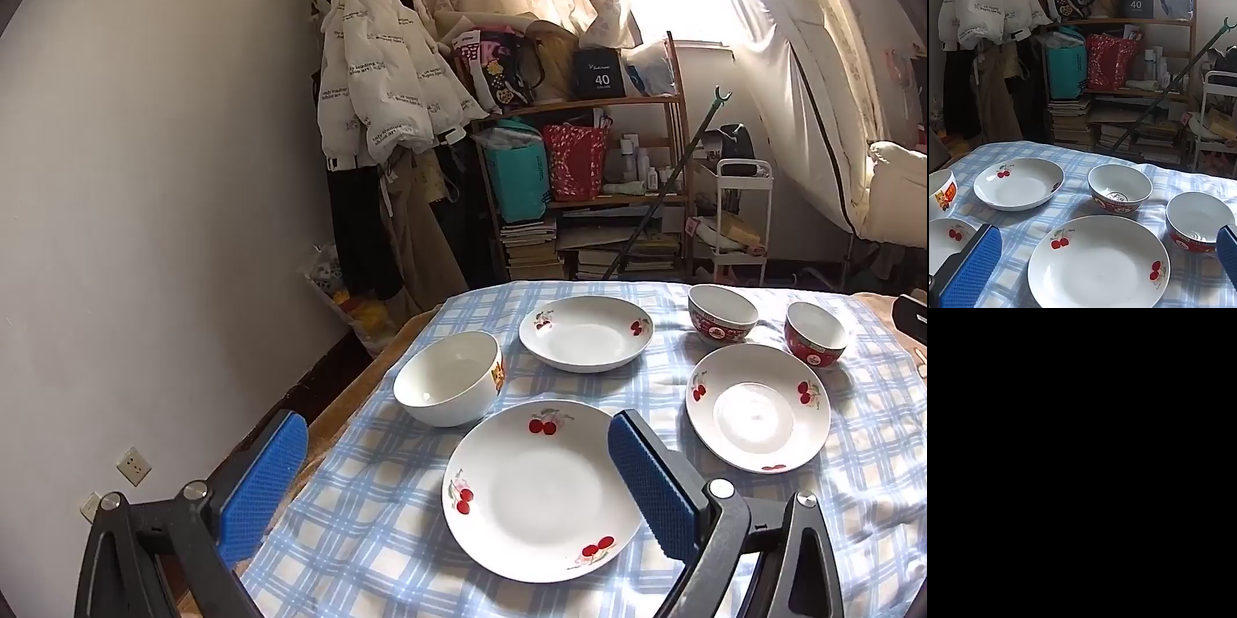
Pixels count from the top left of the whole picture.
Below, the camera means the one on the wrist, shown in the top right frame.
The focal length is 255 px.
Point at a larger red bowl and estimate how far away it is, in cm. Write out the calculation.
Pixel: (1119, 189)
Endpoints: (1087, 182), (1150, 195)
Span in the image = √((1150 - 1087)² + (195 - 182)²) = 64 px
Actual span ≈ 11.1 cm
Distance = focal length · actual span / span in the image = 255 · 11.1 / 64 = 44.2 cm
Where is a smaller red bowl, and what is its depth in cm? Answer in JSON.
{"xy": [1199, 220], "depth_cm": 39.0}
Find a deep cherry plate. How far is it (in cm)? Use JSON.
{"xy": [1018, 184], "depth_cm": 51.1}
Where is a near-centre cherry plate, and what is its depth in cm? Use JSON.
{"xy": [1099, 271], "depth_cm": 33.1}
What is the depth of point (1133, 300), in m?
0.283
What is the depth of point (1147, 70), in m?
1.124
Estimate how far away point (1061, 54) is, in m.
1.020
